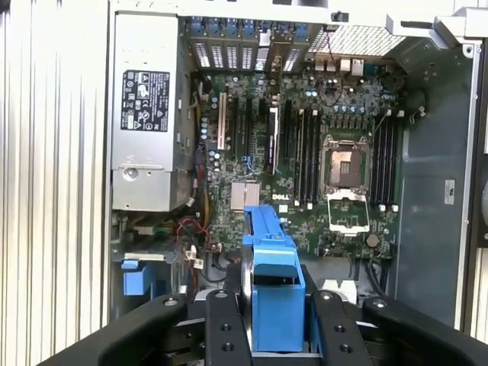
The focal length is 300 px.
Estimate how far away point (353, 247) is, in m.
0.487
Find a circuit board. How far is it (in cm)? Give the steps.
Location: (348, 112)
Edges: (298, 247), (302, 74)
Apparent span = sqrt((302 - 298)^2 + (247 - 74)^2) = 173 px
Physical span: about 27.4 cm
Distance from the camera = focal length * physical span / apparent span = 300 * 27.4 / 173 = 47.5 cm
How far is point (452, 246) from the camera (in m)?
0.352
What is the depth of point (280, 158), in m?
0.475
